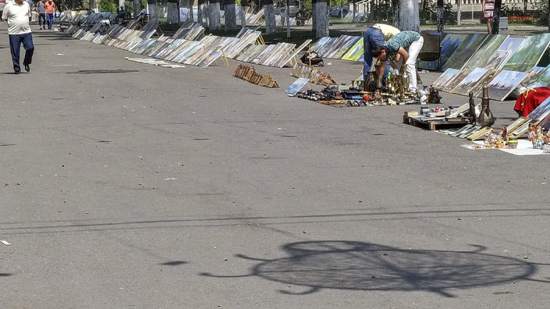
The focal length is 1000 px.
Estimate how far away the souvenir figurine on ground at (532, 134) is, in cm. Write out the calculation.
Edges: (533, 124), (532, 144)
Physical size: about 25.5 cm
Size in pixels = sqrt((533 - 532)^2 + (144 - 124)^2) = 20 px
Depth = focal length * physical size / size in pixels = 1000 * 25.5 / 20 = 1275.0 cm
